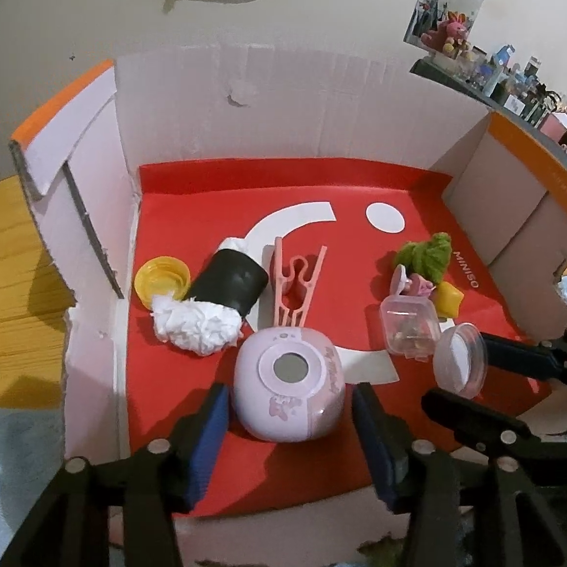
One person says the yellow cap at pixel x=161, y=277 is left of the pink clothes peg at pixel x=295, y=282 in the camera view; another says right. Which word did the correct person use: right or left? Answer: left
Which direction, left or right as seen in the image, should the green plush at pixel x=427, y=256 be nudged to get it closer to the pink clothes peg at pixel x=295, y=282? Answer: left
If the yellow cap at pixel x=161, y=277 were pushed sideways until it fit snugly against the green plush at pixel x=427, y=256, which way would it travel in the photo, right or left? Answer: right
